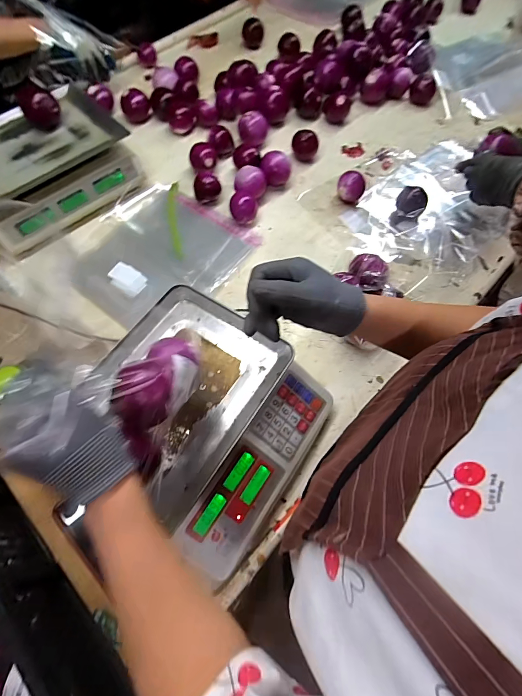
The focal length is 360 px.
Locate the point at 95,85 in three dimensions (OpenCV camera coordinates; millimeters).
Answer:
(-443, -703, 976)

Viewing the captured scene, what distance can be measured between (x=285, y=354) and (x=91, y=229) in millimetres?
552

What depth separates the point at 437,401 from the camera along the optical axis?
0.259 m

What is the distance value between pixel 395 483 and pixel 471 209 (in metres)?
0.809

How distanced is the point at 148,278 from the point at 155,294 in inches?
1.98

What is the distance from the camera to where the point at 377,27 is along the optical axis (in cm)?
100.1

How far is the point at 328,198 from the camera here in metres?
0.845

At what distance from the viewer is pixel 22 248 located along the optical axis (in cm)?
76.9

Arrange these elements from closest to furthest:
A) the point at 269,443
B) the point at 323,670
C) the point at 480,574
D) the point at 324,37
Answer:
the point at 480,574, the point at 323,670, the point at 269,443, the point at 324,37

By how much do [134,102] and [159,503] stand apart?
3.306 ft

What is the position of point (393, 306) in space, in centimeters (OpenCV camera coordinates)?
(13.4, -4.2, 36.9)

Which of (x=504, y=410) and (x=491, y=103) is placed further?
(x=491, y=103)

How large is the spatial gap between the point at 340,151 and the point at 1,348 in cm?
84.9

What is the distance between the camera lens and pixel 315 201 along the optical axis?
0.847 metres

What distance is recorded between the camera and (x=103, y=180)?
80.4cm

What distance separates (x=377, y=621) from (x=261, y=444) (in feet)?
1.190

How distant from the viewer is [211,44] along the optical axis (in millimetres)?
1184

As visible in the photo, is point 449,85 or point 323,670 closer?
point 323,670

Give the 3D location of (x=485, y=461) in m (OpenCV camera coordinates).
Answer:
(0.125, 0.063, 0.203)

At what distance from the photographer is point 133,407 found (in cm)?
34.7

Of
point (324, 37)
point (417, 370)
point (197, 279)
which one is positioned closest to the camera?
point (417, 370)

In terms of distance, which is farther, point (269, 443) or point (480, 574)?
point (269, 443)

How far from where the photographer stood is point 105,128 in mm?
805
